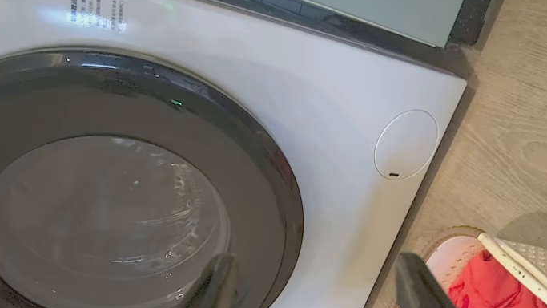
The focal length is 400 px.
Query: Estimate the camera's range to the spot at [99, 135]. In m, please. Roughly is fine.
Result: 0.46 metres
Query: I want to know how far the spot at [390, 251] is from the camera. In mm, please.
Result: 715 millimetres
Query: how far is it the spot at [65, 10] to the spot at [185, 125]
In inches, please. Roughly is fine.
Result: 6 inches
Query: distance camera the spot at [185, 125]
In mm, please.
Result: 462 millimetres
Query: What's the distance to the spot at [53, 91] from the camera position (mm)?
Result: 418 millimetres
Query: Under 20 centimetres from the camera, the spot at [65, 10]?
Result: no
